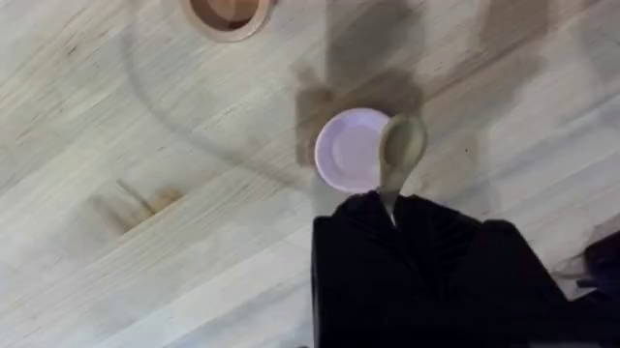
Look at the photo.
Query: What's nearer the camera in this picture, the spoon located at (399,154) or pixel (475,103)?
Result: The nearer one is the spoon located at (399,154).
Query: Not the pixel distance, the real one: how far is pixel (291,131) from the spoon located at (399,154)?
Result: Approximately 13.7 cm.
Query: How far away from the viewer does pixel (291,131) sit?
Result: Estimated at 31.5 cm.
Query: Length of the straight line joining pixel (27,180) and pixel (121,200)?
Result: I'd say 8.1 cm.
Query: From the camera, how far is pixel (27,180)?
Result: Roughly 31.7 cm.
Query: Quick one: depth of pixel (121,200)?
Result: Its depth is about 33.0 cm.
Query: Give the depth of pixel (140,196) relative to the camera.
Result: Estimated at 33.0 cm.
